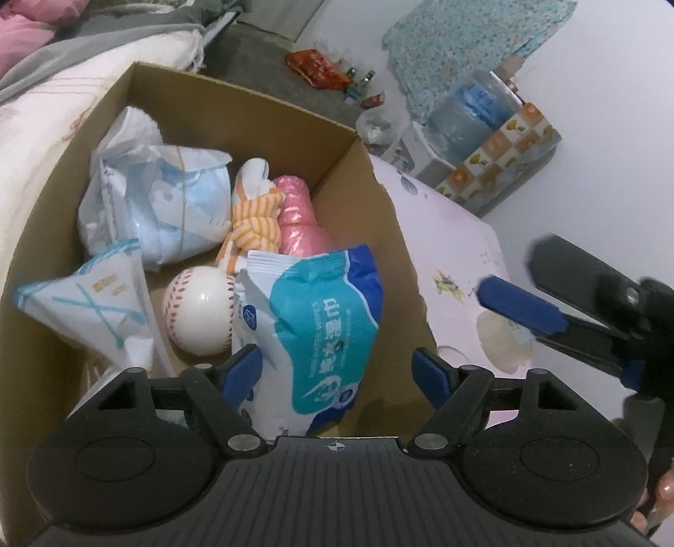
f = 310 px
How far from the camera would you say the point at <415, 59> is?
1608 mm

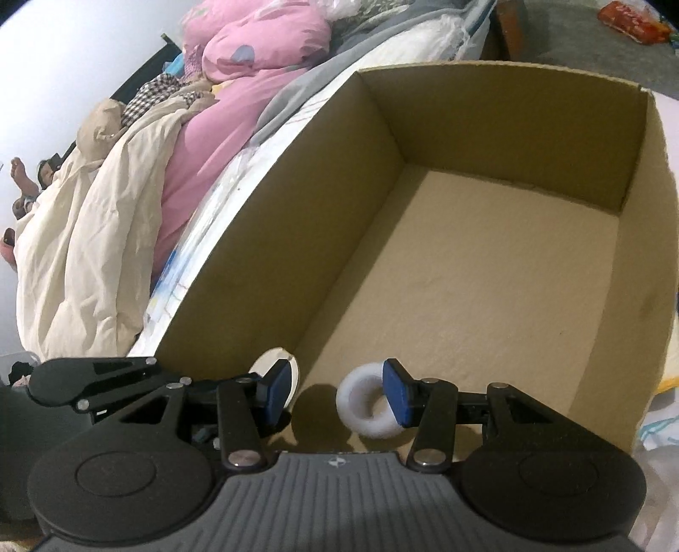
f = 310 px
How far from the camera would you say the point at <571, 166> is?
162 mm

